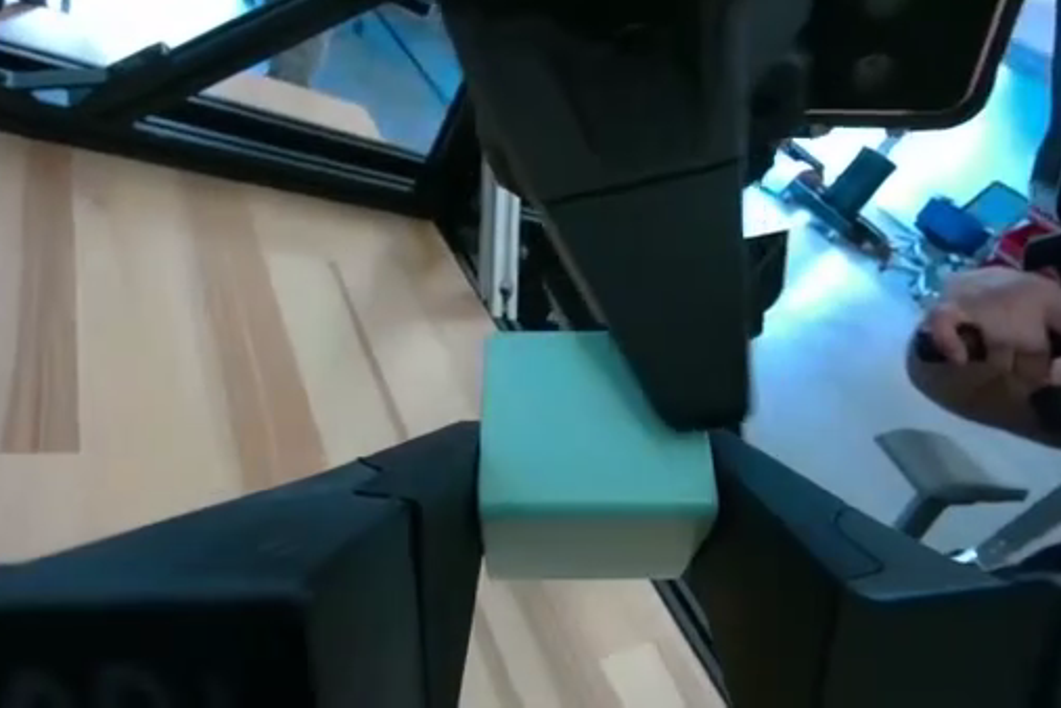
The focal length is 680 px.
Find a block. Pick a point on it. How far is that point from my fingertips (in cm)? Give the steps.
Where the fingertips would meet: pixel (578, 457), depth ≈ 11.0 cm
Block: pixel (599, 489), depth ≈ 9.0 cm
Forward = object depth − fingertip depth = 9.0 − 11.0 = -2.0 cm
Right of the fingertips ≈ 0.1 cm
Down from the fingertips ≈ 0.1 cm
Straight-line distance = √(forward² + right² + down²) = √((-2.0)² + 0.1² + 0.1²) = 2.0 cm
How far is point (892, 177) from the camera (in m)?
3.465
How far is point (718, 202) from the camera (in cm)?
9.0
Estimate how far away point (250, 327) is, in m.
0.323
